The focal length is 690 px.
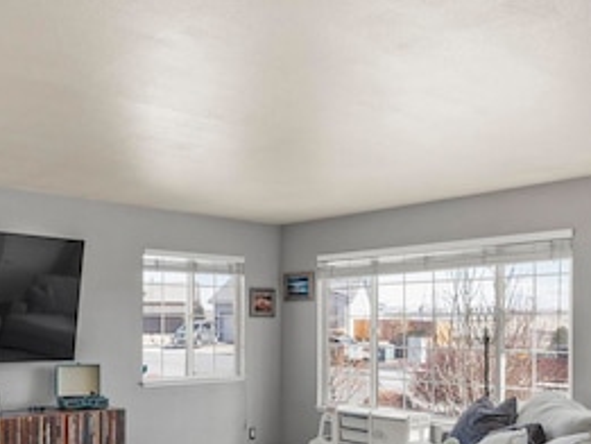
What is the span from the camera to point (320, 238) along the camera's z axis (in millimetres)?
6509

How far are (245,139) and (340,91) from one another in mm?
829

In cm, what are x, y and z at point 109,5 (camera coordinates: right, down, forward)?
(-58, -66, 220)

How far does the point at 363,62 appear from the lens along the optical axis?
2729mm

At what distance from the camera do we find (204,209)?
5.87 metres

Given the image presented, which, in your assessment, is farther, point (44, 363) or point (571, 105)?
point (44, 363)

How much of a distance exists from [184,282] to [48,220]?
137cm

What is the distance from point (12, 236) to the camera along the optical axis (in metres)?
4.66

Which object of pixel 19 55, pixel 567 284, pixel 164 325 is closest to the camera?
pixel 19 55

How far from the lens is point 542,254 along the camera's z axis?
5022 mm

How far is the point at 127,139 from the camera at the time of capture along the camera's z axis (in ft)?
12.1

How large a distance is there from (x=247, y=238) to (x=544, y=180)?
2701mm

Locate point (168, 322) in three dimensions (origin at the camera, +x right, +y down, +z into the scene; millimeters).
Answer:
(-1121, 889, 5865)

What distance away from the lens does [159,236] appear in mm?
5815

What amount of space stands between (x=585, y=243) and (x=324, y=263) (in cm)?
231

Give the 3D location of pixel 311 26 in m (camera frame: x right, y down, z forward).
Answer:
(0.04, -0.63, 2.39)

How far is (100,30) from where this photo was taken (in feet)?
7.78

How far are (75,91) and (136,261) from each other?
9.31ft

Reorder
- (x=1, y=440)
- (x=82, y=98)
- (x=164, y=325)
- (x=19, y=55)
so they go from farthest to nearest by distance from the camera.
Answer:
(x=164, y=325), (x=1, y=440), (x=82, y=98), (x=19, y=55)

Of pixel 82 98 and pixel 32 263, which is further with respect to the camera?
pixel 32 263

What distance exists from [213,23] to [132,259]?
3561 mm

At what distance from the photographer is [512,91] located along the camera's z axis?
10.2 feet

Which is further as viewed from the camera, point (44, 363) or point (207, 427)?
point (207, 427)
